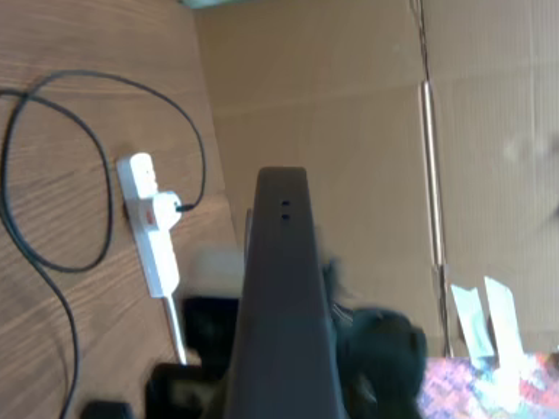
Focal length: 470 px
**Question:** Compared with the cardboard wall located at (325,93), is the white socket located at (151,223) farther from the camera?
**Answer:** Nope

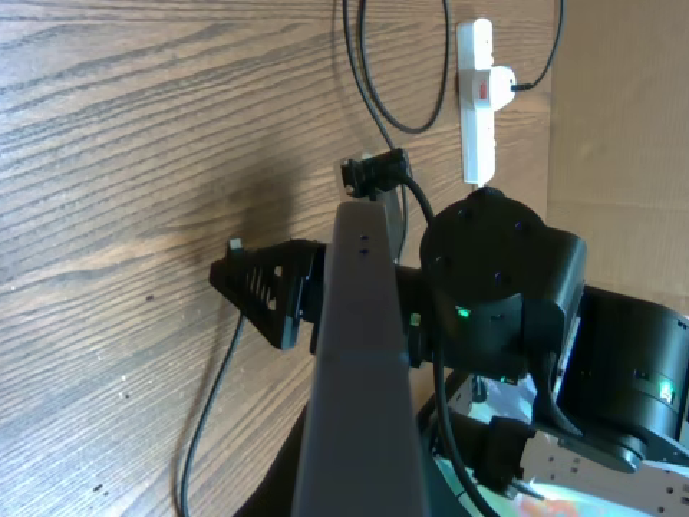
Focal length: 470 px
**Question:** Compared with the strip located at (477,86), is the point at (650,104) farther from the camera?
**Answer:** Yep

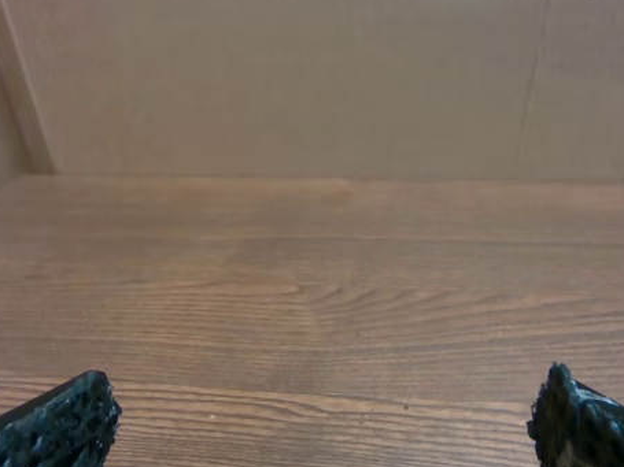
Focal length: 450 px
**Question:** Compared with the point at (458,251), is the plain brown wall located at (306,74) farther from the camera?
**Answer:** Yep

